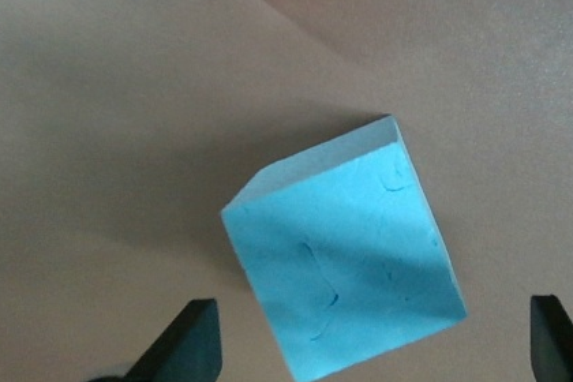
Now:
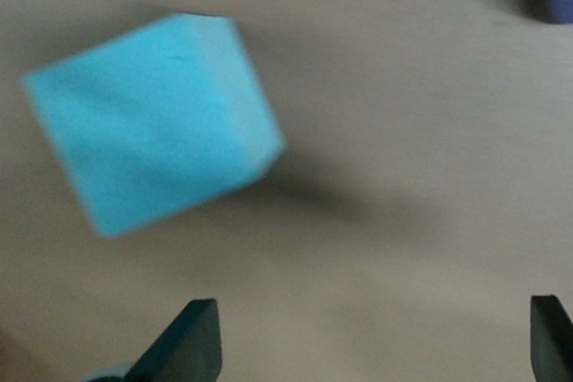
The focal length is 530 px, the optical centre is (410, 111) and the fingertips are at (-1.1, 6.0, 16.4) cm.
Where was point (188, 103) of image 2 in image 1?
[401, 240]
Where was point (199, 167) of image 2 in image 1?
[414, 308]
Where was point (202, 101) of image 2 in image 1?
[415, 237]
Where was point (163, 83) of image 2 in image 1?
[375, 218]
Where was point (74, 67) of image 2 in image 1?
[279, 199]
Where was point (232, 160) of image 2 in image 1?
[450, 301]
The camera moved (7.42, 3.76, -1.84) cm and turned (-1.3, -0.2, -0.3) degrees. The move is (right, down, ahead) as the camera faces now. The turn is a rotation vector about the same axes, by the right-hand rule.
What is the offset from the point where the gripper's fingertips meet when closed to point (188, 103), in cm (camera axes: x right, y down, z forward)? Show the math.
Match in image 1: (401, 240)
Lens distortion: small
Without the rotation = (401, 240) rotated by (1.3, 0.2, 0.3) degrees = (402, 227)
Shift in x = 402 - 188 = 214 px
Pixels from centre = 402 - 410 = -8 px
Depth = (focal length * move right - pixels from centre * move ahead) / shift = (530 * 7.42 - (-8) * (-1.84)) / 214 = (3932.6 - 14.72) / 214 = 3917.88 / 214 = 18.3 cm
Right of the camera = (x - centre x) * depth / focal length = (188 - 410) * 18.3 / 530 = -7.7 cm
Down from the camera = (y - centre y) * depth / focal length = (103 - 111) * 18.3 / 530 = -0.3 cm
Offset = (right, down, depth) - fingertips = (-7.7, -0.3, 18.3) - (-1.1, 6.0, 16.4) = (-6.6, -6.3, 1.9) cm
Between the fingers? no
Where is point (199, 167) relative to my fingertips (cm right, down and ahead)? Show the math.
Match in image 1: (414, 308)
Lens distortion: small
Without the rotation = (414, 308) rotated by (1.3, 0.2, 0.3) degrees = (415, 294)
Shift in x = 415 - 199 = 216 px
Pixels from centre = 415 - 410 = 5 px
Depth = (focal length * move right - pixels from centre * move ahead) / shift = (530 * 7.42 - 5 * (-1.84)) / 216 = (3932.6 - (-9.2)) / 216 = 3941.8 / 216 = 18.2 cm
Right of the camera = (x - centre x) * depth / focal length = (199 - 410) * 18.2 / 530 = -7.2 cm
Down from the camera = (y - centre y) * depth / focal length = (167 - 111) * 18.2 / 530 = 1.9 cm
Offset = (right, down, depth) - fingertips = (-7.2, 1.9, 18.2) - (-1.1, 6.0, 16.4) = (-6.1, -4.1, 1.8) cm
Between the fingers? no
